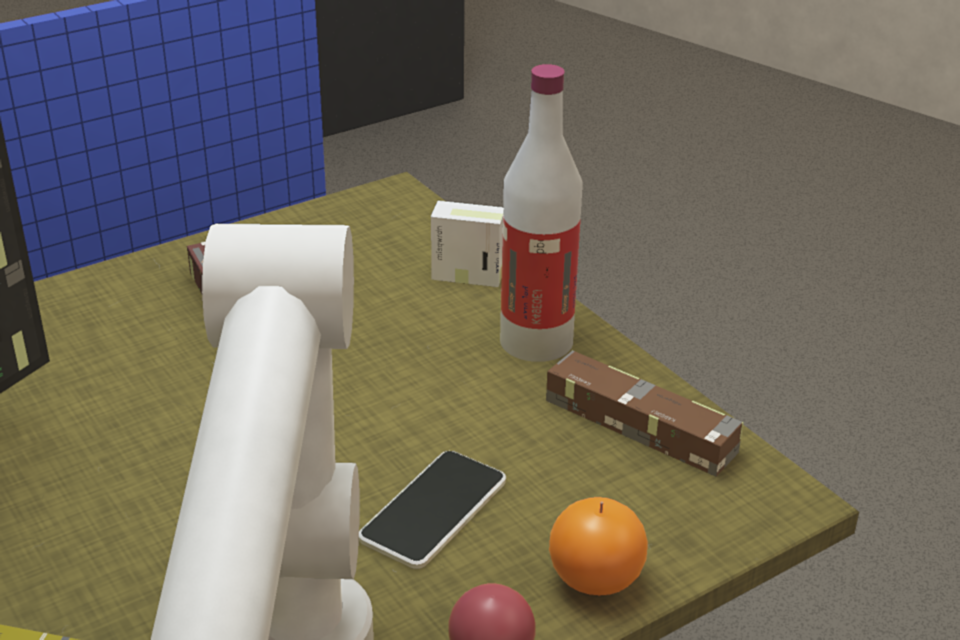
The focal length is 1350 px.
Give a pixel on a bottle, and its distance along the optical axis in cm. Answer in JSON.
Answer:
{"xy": [541, 231], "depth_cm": 129.3}

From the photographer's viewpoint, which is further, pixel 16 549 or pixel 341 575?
pixel 16 549

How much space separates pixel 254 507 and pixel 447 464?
0.464 meters

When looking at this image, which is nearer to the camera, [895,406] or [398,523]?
[398,523]

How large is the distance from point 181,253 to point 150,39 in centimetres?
33.0

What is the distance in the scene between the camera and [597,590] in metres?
1.078

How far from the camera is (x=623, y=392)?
1275 millimetres

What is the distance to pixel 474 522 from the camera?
1.178 metres

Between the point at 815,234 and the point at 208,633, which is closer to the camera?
the point at 208,633

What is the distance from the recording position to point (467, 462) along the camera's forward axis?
48.51 inches

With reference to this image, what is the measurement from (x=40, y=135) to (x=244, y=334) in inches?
37.56

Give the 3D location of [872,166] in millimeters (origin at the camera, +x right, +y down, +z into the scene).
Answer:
(899, -352, 3101)

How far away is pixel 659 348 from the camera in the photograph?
248.7 centimetres

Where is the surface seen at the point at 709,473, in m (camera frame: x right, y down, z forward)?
(0.209, 0.140, 1.234)

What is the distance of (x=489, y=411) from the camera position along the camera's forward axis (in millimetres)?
1309

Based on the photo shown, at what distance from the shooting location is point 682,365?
2.444m

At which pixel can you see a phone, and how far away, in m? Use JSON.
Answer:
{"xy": [432, 509], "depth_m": 1.179}

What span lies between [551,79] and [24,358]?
1.765 ft

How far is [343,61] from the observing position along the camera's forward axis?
3.118 m
